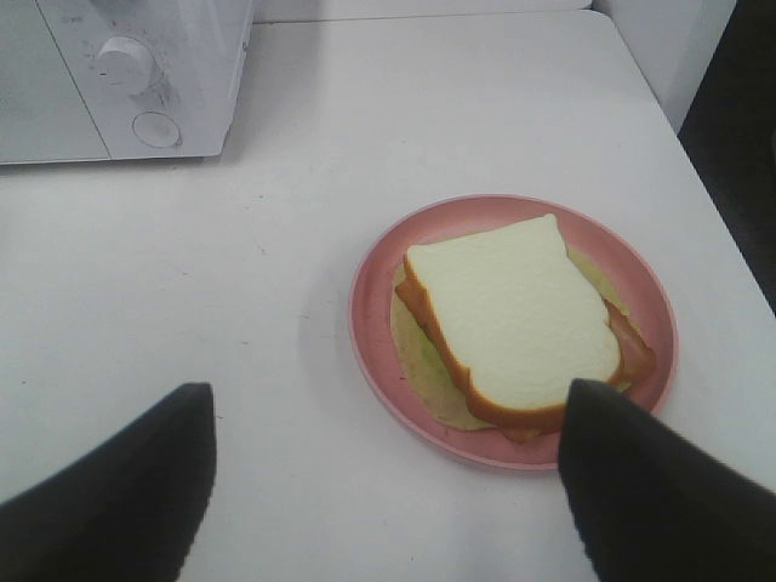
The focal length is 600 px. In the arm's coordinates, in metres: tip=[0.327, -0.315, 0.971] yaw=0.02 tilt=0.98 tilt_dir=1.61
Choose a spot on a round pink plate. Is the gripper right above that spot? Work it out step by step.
Round pink plate: at (377, 346)
Spot straight below the gripper: below the image
Offset right in the image ≈ -0.007 m
Offset up in the image ≈ 0.147 m
Image right, in the arm's axes = (cos(yaw), sin(yaw)) = (cos(0.02), sin(0.02)) = (1.000, 0.020)
Image up, in the arm's axes = (-sin(yaw), cos(yaw)) = (-0.020, 1.000)
Move = offset right · image right + offset up · image up = -0.007 · (1.000, 0.020) + 0.147 · (-0.020, 1.000) = (-0.010, 0.147) m
Target = tip + move = (0.327, -0.315) + (-0.010, 0.147) = (0.317, -0.168) m
Distance to move = √((-0.010)² + 0.147²) = 0.147 m
Lined up (within 0.02 m)? 0.147 ≥ 0.02, so no
